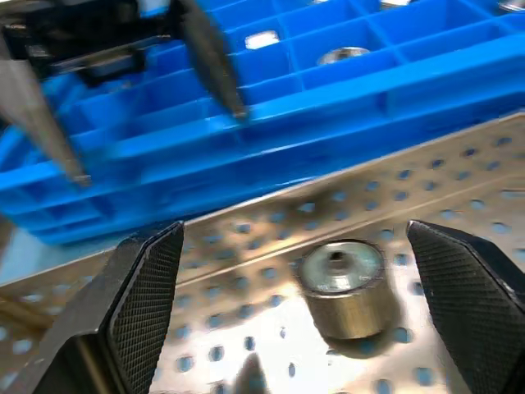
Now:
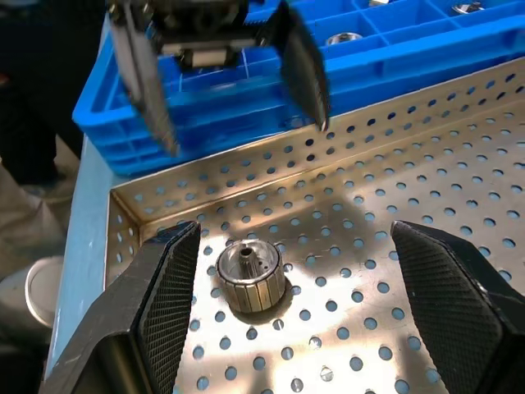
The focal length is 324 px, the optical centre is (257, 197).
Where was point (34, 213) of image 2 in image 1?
hidden
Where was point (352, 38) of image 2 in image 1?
[355, 55]
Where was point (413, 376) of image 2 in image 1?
out of view
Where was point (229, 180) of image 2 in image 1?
hidden
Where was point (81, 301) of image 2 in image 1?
out of view
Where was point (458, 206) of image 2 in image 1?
hidden
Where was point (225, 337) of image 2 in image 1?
out of view
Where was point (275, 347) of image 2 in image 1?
out of view
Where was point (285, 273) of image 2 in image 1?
out of view
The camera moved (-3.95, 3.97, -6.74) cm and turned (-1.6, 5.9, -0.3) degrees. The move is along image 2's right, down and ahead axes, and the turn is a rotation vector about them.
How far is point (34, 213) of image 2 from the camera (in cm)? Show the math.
In image 1: hidden, so can't triangulate
Depth ≈ 89.2 cm
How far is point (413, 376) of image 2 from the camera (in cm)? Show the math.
In image 1: out of view, so can't triangulate
Depth ≈ 13.9 cm
